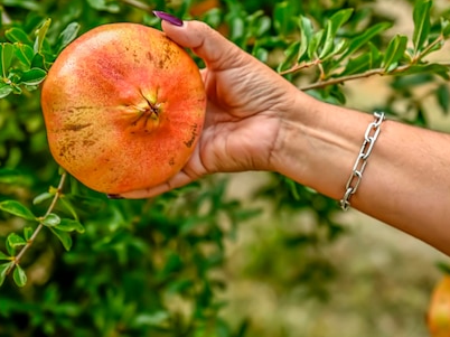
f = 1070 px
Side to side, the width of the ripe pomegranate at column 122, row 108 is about 9.5 cm.
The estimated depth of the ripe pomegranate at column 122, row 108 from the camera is 59.5 cm.
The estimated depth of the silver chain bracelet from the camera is 67.7 cm.
